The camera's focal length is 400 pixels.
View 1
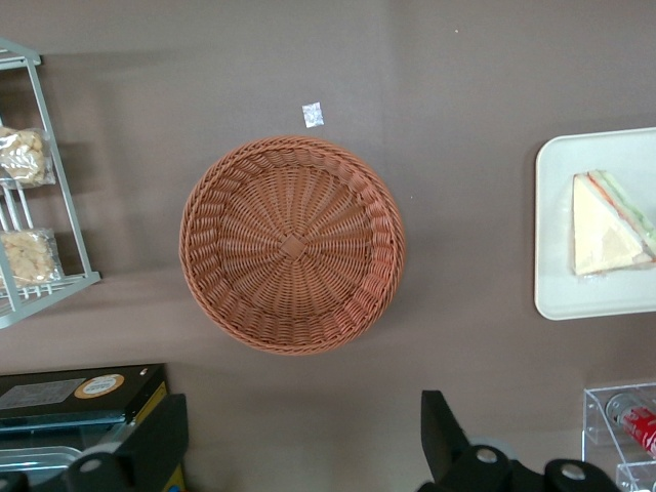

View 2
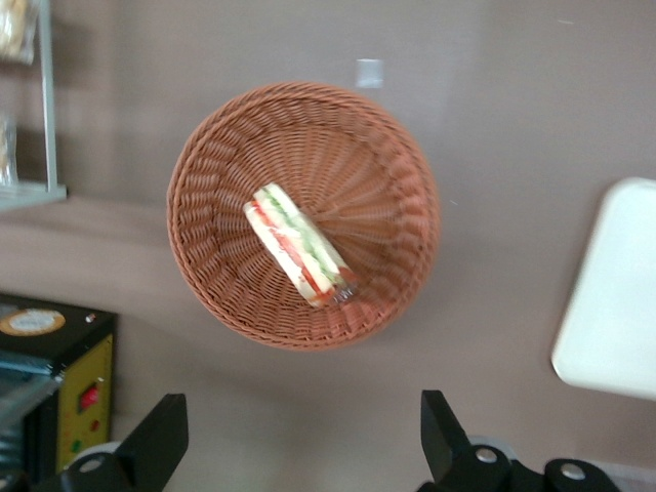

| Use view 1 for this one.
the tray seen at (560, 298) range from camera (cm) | 58.6 |
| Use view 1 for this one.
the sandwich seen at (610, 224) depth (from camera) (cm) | 51.0 |
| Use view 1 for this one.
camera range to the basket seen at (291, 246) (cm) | 56.0 |
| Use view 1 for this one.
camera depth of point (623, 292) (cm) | 58.5 |
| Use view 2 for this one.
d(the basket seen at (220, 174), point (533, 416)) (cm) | 51.8 |
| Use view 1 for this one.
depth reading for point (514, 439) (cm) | 63.7 |
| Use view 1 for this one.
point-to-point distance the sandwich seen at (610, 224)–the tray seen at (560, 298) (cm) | 13.1 |
